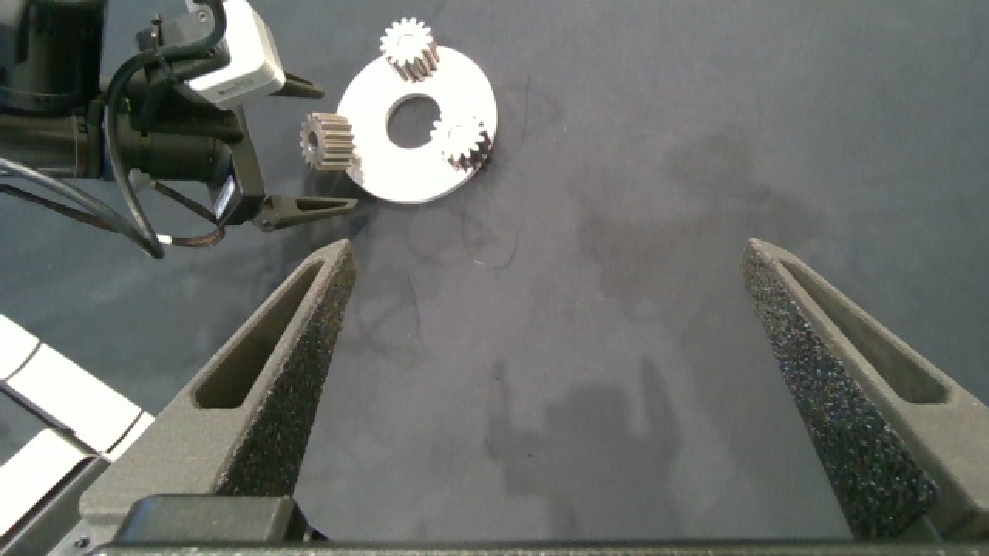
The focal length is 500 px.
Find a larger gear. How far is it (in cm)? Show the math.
Pixel: (328, 142)
Edges: (328, 113), (328, 170)
Size in pixels = 170 - 113 = 57 px
Real size ≈ 4.3 cm
Distance from the camera = focal length × real size / size in pixels = 500 × 4.3 / 57 = 37.7 cm
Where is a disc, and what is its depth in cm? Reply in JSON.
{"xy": [393, 173], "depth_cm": 40.1}
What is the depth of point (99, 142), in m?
0.280
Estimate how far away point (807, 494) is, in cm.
32.2
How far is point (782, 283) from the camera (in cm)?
10.6
